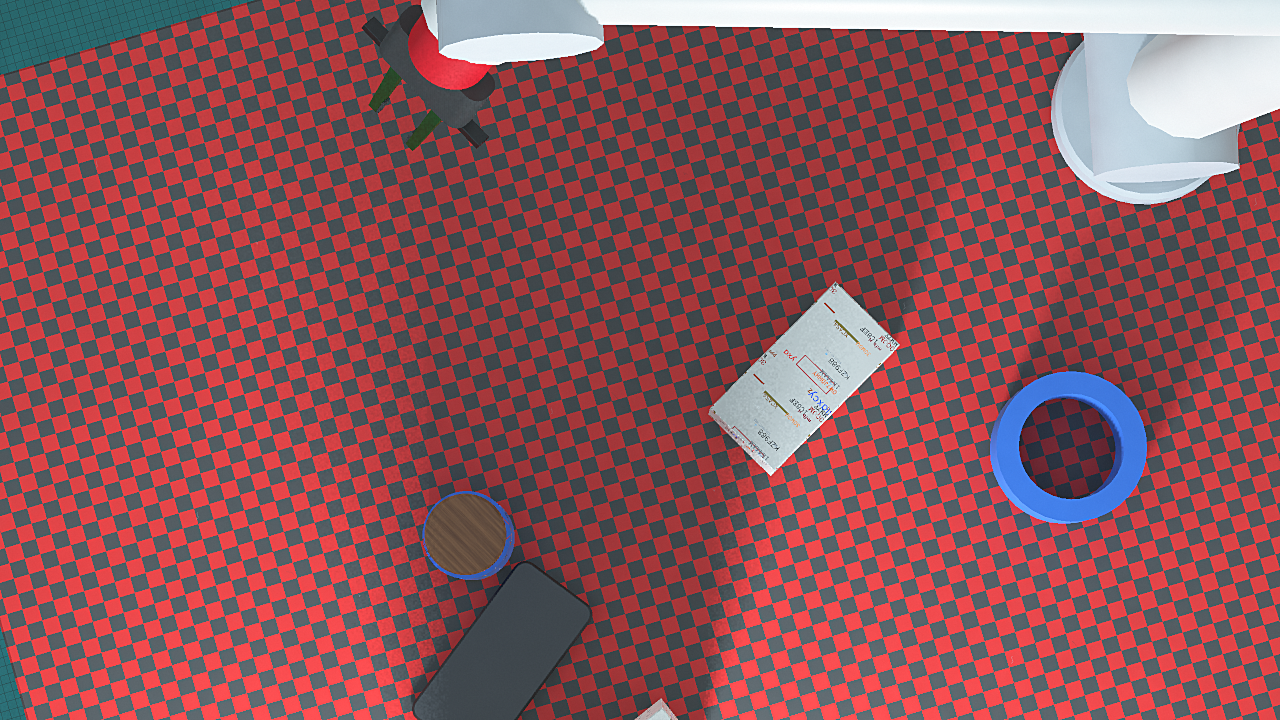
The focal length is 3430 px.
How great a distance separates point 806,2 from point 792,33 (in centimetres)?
45.4

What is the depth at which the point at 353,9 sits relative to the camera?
253.9cm

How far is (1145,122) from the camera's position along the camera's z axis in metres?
2.390

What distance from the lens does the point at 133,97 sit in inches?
99.79

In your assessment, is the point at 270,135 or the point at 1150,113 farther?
the point at 270,135

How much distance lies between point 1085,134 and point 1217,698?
0.422m

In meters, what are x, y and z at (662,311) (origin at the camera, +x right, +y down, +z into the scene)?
(0.017, -0.036, 2.521)

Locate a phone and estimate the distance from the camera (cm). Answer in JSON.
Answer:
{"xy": [506, 650], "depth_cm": 249.4}

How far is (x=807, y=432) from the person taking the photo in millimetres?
2439

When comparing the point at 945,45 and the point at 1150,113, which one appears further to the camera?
the point at 945,45

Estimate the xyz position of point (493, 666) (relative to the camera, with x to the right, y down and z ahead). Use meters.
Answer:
(-0.106, 0.223, 2.493)

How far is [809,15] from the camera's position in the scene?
2.091m

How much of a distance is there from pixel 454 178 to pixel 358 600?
12.52 inches

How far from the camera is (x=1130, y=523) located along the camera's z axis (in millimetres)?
2508

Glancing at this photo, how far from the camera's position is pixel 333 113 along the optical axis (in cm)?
253.3

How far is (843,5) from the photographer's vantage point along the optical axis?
81.87 inches

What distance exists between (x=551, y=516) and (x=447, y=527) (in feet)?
0.415
